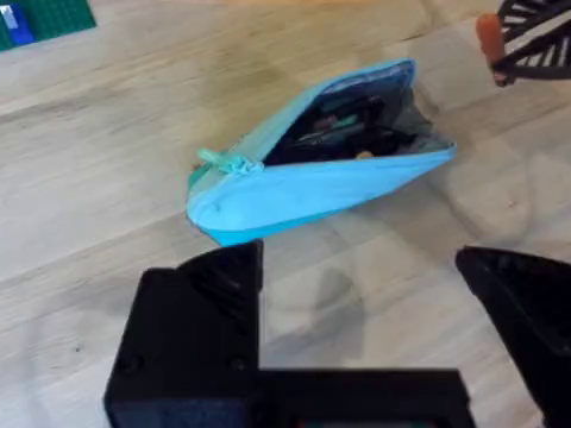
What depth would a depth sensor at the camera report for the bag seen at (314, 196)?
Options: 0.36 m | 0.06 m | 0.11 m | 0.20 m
0.36 m
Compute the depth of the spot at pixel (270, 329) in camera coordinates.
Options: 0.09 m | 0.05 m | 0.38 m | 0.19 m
0.38 m
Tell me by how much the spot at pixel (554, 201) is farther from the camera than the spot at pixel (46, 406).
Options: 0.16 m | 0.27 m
0.16 m
